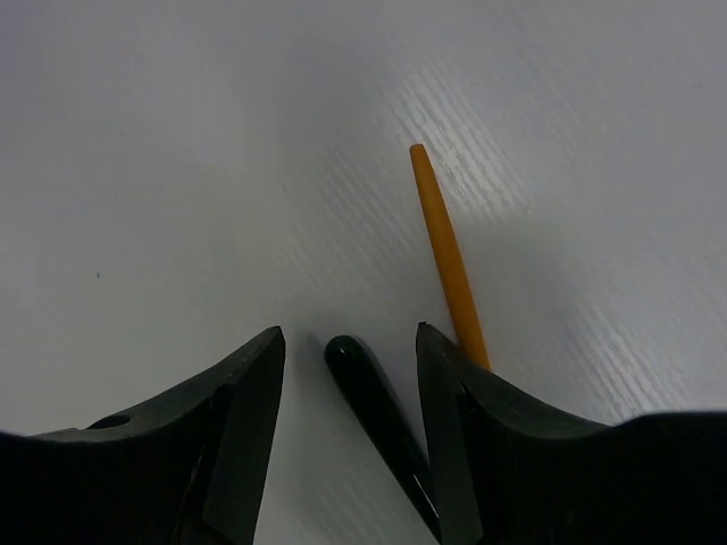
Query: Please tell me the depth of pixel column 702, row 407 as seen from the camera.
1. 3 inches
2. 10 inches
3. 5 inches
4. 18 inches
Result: 3
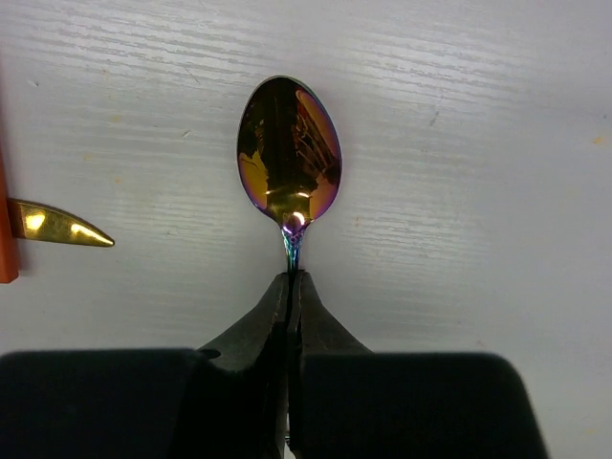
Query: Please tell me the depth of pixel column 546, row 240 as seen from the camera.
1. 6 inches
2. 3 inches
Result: 1
